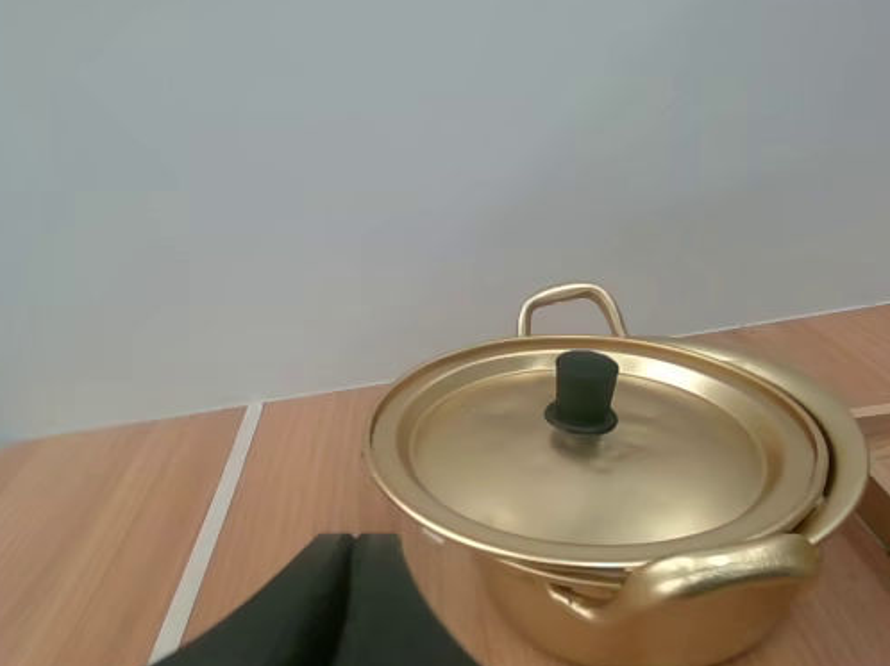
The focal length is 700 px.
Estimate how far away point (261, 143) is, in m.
0.408
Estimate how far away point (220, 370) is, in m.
0.491
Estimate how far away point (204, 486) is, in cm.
41.7
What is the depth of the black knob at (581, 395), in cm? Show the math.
Real span ≈ 3.3 cm
Opposite edges: (579, 435), (585, 351)
Span in the image = √((585 - 579)² + (435 - 351)²) = 84 px
Distance from the camera = focal length · real span / span in the image = 700 · 3.3 / 84 = 27.5 cm
